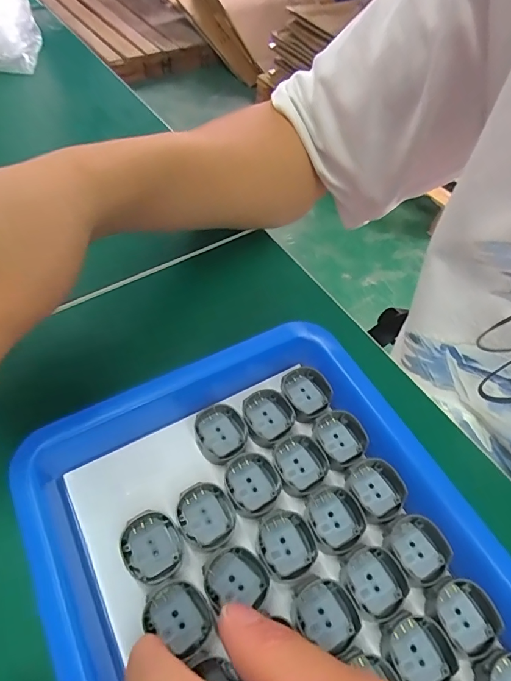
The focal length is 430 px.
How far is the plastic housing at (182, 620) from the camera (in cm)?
17.5
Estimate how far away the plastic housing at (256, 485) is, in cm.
20.8
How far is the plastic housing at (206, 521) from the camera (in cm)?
19.8
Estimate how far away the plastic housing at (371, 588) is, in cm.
18.8
